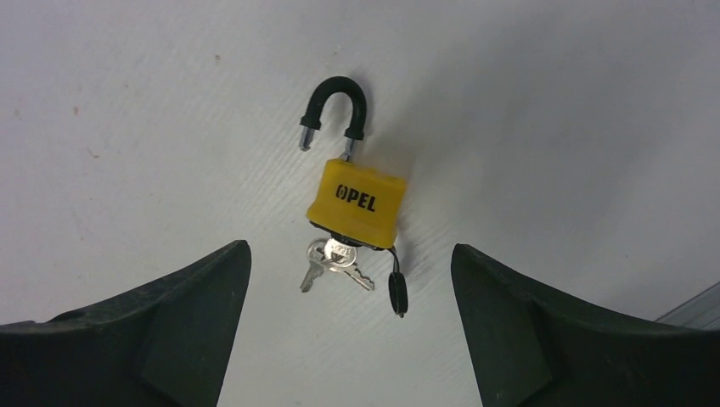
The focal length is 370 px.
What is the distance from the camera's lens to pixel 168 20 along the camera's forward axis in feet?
0.673

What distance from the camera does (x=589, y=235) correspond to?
198 mm

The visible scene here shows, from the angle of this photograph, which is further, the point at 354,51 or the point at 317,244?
the point at 317,244

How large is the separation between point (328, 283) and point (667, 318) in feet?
0.638

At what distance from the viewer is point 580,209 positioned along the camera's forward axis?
19.5cm

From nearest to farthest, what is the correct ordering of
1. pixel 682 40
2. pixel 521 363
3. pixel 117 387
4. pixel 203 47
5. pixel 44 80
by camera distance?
pixel 117 387 → pixel 521 363 → pixel 682 40 → pixel 203 47 → pixel 44 80

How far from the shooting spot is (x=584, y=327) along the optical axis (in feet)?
0.209

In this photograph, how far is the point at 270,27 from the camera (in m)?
0.196

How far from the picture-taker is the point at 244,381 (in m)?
0.274

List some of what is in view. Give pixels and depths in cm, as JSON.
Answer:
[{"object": "black shackle", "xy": [339, 83], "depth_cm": 18.1}, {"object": "yellow padlock", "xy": [357, 203], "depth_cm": 18.7}]

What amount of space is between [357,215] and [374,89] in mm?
68

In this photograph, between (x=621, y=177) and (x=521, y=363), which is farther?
(x=621, y=177)

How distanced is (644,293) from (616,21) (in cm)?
14.4

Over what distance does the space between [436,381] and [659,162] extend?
0.180 m

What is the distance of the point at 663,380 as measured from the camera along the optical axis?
0.051m

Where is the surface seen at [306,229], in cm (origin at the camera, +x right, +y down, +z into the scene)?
(-3.1, 1.6, 22.7)

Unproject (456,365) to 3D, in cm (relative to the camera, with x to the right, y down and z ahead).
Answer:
(6.4, 10.5, 23.7)

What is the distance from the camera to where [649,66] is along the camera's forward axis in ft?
0.560
